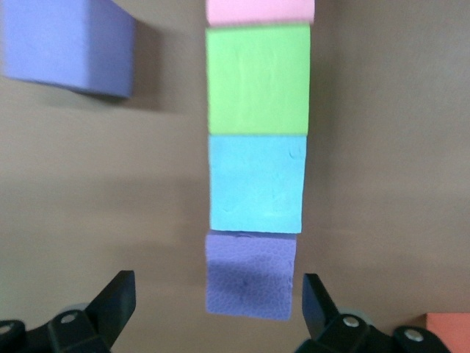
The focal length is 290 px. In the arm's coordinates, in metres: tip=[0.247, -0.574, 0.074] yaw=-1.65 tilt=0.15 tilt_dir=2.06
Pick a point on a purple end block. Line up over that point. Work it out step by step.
Purple end block: at (251, 276)
Where the gripper would land: (225, 269)
Error right in the picture: about 0.017 m
Error up in the picture: about -0.004 m
Picture right, in the arm's axes = (cos(yaw), sin(yaw)) = (cos(-1.65), sin(-1.65)) = (-0.079, -0.997)
Picture up, in the arm's axes = (-sin(yaw), cos(yaw)) = (0.997, -0.079)
Move = error right * picture right + error up * picture up = 0.017 * (-0.079, -0.997) + (-0.004) * (0.997, -0.079) = (-0.005, -0.017) m
Goal = tip + move = (0.247, -0.574) + (-0.005, -0.017) = (0.242, -0.591) m
Distance to move = sqrt((-0.005)^2 + (-0.017)^2) = 0.018 m
Lined up to begin with (within 0.02 m)? 0.018 < 0.02, so yes
